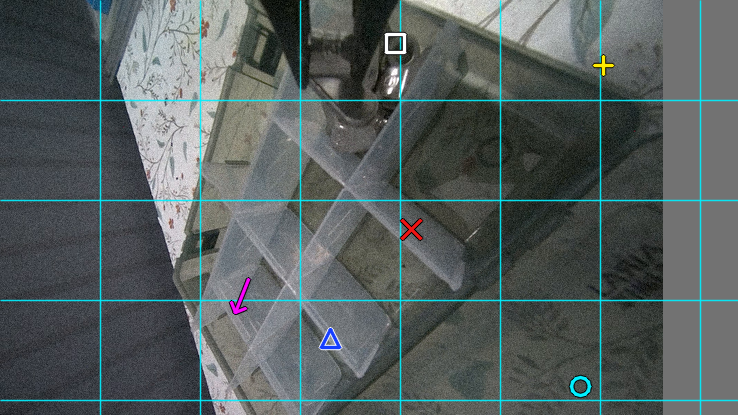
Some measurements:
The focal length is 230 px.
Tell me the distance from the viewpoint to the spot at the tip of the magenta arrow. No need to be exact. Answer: Around 0.19 meters.
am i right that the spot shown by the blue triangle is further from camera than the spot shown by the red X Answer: Yes
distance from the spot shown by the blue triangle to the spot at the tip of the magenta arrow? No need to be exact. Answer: About 0.10 meters, straight-line.
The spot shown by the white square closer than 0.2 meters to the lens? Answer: Yes
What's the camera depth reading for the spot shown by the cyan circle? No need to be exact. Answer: It's 0.12 meters away.
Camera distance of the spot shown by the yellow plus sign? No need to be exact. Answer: Its depth is about 0.10 meters.
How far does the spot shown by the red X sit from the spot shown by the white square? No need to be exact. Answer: It's about 0.09 meters.
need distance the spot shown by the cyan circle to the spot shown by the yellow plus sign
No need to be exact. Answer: It comes to 0.14 meters.
